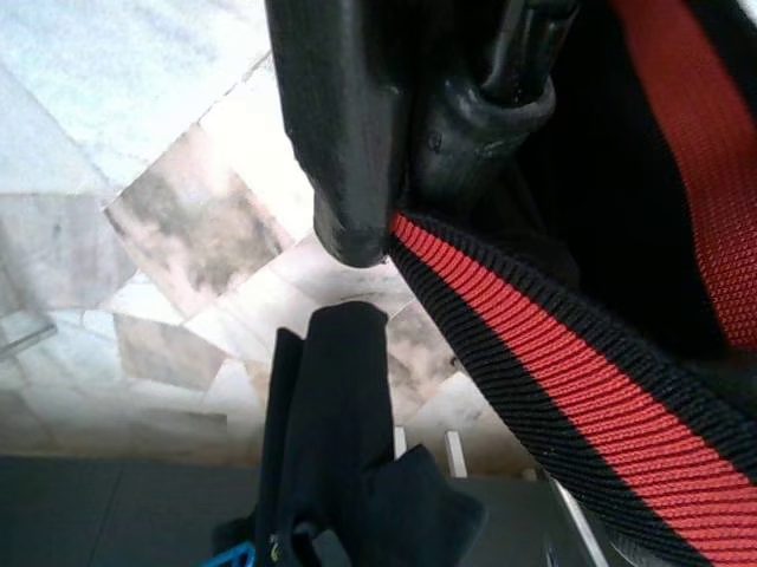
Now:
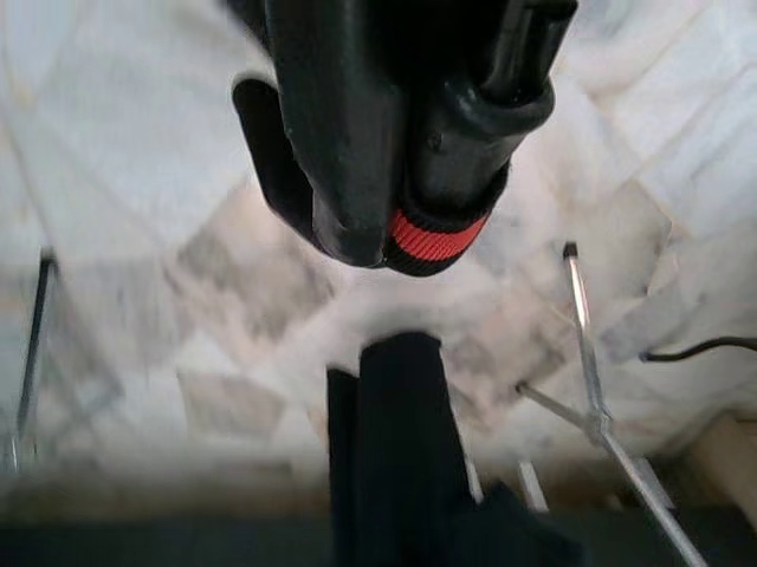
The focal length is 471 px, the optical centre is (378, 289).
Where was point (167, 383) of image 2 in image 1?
[102, 324]
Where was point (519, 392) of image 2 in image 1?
[454, 367]
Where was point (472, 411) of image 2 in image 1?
[407, 380]
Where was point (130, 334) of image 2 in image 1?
[66, 271]
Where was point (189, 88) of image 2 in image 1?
[144, 17]
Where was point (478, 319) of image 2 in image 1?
hidden
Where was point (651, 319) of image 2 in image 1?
hidden
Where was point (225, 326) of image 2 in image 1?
[167, 272]
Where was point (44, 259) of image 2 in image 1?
out of view
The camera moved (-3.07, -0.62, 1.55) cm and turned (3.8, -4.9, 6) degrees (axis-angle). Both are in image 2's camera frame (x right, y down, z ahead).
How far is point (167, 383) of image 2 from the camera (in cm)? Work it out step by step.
Match in image 1: (102, 324)
Lens distortion: small
Corrected for the turn = (102, 324) rotated by (-3.8, 4.9, -6) degrees = (158, 379)
Disparity in x = 158 − 167 = -9 px, too small to triangulate
Depth by eye ≈ 117.9 cm
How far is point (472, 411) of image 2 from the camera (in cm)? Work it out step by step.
Match in image 1: (407, 380)
Lens distortion: small
Corrected for the turn = (407, 380) rotated by (-3.8, 4.9, -6) degrees = (460, 408)
Disparity in x = 460 − 472 = -12 px
Pixels from centre = 460 − 378 = 82 px
Depth = (focal length × move right − pixels from centre × move ahead) / disparity = (471 × (-3.07) − 82 × 1.55) / (-12) = (-1445.97 − 127.1) / (-12) = -1573.07 / (-12) = 131.1 cm
